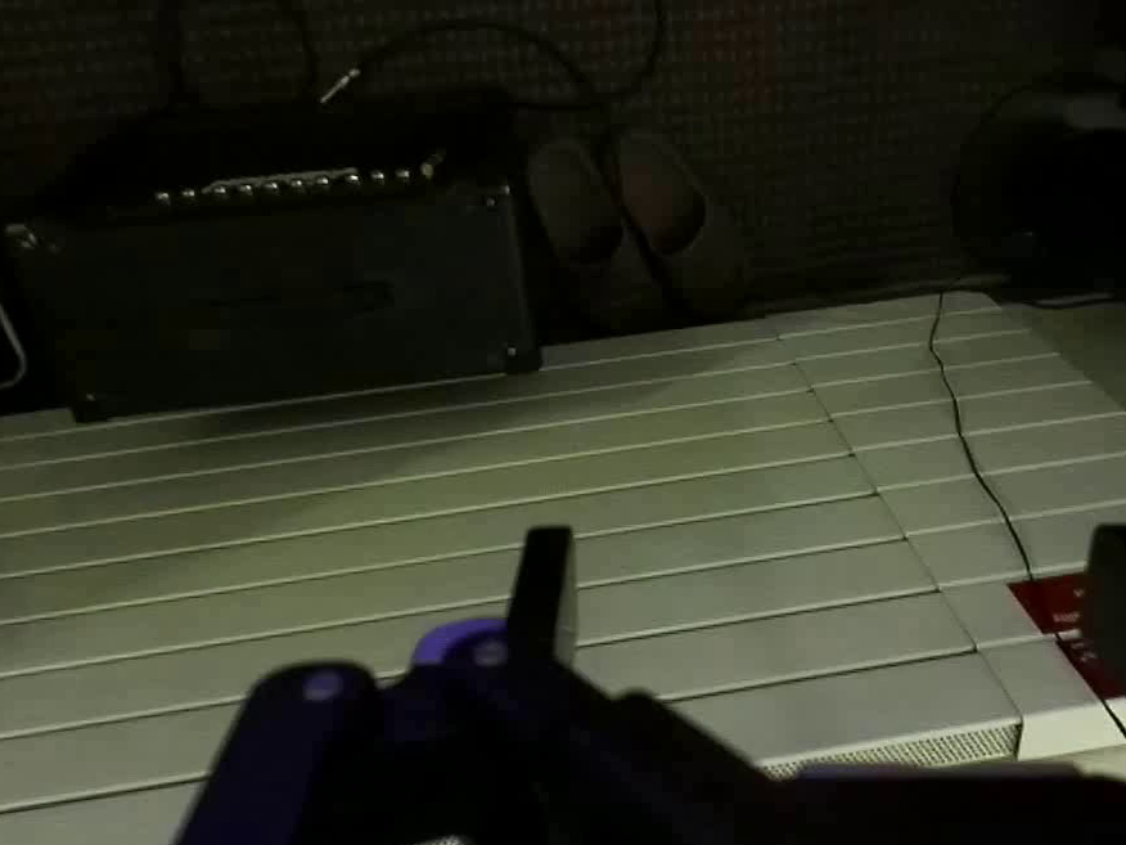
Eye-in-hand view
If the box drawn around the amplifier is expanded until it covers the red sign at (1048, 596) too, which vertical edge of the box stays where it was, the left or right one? left
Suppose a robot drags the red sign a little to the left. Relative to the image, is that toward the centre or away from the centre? toward the centre
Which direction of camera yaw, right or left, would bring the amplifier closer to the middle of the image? left
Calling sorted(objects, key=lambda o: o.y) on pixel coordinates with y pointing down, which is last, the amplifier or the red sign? the red sign
